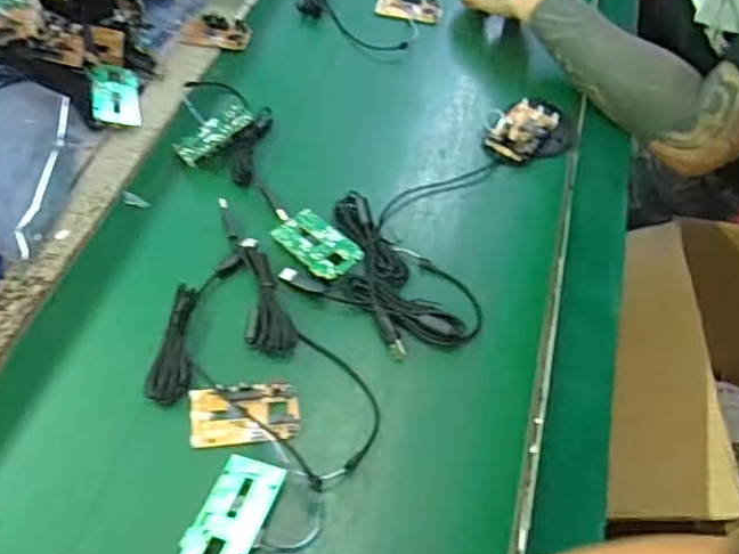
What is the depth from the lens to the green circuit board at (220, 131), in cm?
62.4
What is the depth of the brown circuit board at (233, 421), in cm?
46.8
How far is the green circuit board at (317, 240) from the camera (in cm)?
55.4
